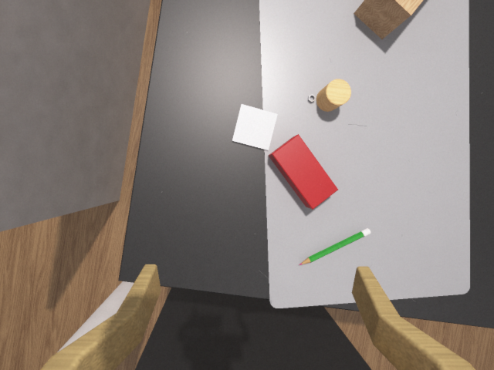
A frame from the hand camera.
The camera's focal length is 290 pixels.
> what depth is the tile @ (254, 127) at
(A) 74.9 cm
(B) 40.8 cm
B
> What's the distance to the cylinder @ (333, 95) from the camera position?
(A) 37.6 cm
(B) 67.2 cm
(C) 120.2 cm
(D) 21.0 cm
A
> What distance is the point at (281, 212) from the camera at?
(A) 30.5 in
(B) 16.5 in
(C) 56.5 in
B
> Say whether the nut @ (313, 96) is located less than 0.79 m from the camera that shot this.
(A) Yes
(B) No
A
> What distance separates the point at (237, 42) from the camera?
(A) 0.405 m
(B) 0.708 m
A
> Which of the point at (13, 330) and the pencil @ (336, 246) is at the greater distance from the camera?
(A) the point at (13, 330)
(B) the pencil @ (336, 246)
A
